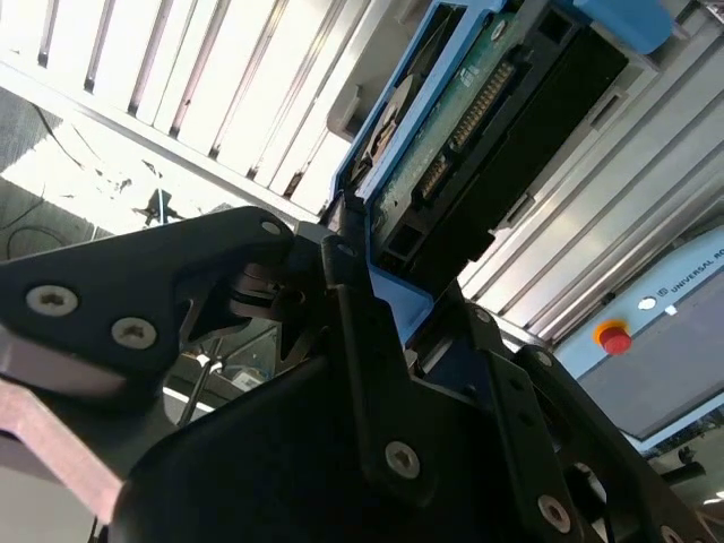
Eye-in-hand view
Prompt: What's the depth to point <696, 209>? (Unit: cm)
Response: I'd estimate 45 cm.

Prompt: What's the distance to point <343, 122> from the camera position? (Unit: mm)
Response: It's roughly 387 mm from the lens.

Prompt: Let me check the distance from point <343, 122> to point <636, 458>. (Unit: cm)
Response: They're about 34 cm apart.

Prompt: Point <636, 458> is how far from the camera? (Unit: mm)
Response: The camera is 97 mm from point <636, 458>.

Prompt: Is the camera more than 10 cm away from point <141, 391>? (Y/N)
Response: N.

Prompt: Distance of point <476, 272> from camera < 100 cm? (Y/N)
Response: Y.

